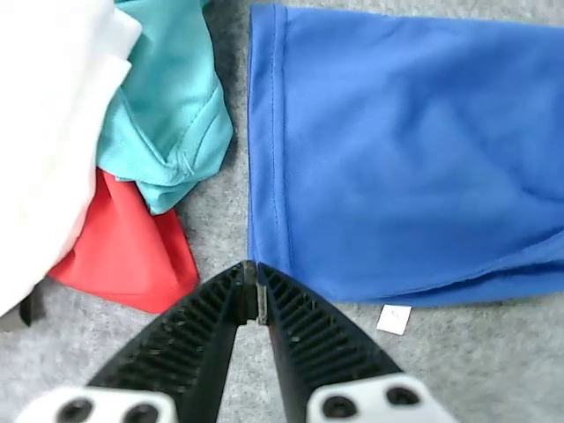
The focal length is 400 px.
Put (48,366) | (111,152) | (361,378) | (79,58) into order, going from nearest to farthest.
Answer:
(361,378) < (79,58) < (111,152) < (48,366)

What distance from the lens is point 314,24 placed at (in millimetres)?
217

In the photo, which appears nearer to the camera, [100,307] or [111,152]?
[111,152]

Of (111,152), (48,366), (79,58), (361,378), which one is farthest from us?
(48,366)

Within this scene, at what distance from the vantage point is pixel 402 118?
215 mm

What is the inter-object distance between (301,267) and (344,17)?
13.6 centimetres

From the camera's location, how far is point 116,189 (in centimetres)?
17.5

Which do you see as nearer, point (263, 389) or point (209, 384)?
point (209, 384)

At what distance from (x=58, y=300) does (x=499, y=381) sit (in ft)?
0.759

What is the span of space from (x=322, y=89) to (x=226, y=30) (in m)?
0.061

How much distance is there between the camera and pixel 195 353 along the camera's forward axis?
0.289 feet

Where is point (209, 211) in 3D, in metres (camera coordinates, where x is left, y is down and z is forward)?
(0.033, 0.003, 0.212)

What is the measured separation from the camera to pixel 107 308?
8.13 inches

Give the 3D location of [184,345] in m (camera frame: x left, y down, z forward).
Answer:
(0.019, 0.031, 0.091)

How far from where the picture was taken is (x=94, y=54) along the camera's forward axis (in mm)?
140

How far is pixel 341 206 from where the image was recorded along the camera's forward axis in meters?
0.210

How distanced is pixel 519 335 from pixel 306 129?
0.156 meters

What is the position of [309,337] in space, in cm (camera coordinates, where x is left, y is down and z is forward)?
(-0.9, 3.0, 9.3)

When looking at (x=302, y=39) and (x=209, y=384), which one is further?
(x=302, y=39)

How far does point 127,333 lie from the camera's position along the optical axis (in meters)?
0.207

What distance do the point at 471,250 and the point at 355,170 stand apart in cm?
7.2

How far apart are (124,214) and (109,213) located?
13 millimetres

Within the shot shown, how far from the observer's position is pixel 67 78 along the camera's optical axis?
137 mm
